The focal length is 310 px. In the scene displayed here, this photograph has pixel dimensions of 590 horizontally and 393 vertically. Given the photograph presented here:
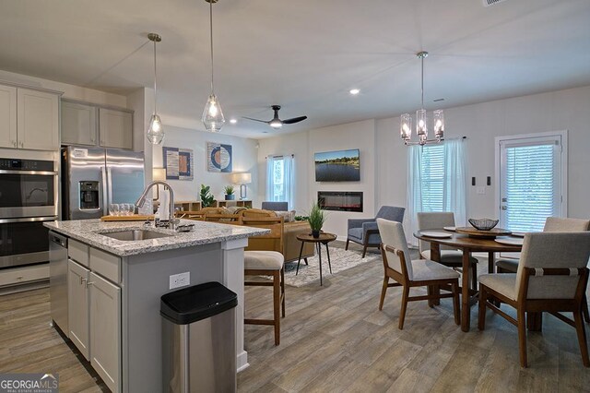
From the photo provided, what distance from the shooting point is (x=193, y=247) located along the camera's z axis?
1847 millimetres

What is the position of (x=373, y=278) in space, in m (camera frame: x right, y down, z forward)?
(1.07, 1.11, 4.18)

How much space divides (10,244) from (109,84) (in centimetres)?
237

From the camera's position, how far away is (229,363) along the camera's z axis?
1734mm

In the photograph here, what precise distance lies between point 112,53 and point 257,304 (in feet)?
10.3

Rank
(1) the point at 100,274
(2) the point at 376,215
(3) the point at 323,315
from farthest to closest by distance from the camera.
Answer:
(2) the point at 376,215 > (3) the point at 323,315 > (1) the point at 100,274

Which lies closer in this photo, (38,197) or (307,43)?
(307,43)

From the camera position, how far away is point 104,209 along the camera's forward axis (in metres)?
4.11

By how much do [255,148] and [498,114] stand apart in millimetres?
5954

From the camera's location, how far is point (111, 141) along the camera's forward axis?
4.59 m

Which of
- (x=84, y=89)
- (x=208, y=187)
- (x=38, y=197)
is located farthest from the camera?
(x=208, y=187)

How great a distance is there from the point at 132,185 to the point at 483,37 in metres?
4.58

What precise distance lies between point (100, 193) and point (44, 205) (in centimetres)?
60

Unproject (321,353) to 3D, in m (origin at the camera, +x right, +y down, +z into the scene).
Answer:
(0.20, 1.18, 2.31)

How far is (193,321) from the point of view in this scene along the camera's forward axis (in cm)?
156

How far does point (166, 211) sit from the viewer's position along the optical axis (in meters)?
2.48

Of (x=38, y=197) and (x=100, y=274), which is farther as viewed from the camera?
(x=38, y=197)

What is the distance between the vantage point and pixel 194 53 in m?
3.36

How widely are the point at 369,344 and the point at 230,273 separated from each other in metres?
1.30

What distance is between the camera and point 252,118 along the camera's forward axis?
6383 mm

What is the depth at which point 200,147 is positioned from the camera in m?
7.62

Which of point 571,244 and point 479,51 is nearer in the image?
point 571,244

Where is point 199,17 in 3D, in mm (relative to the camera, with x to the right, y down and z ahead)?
(-831, -1553, 2670)
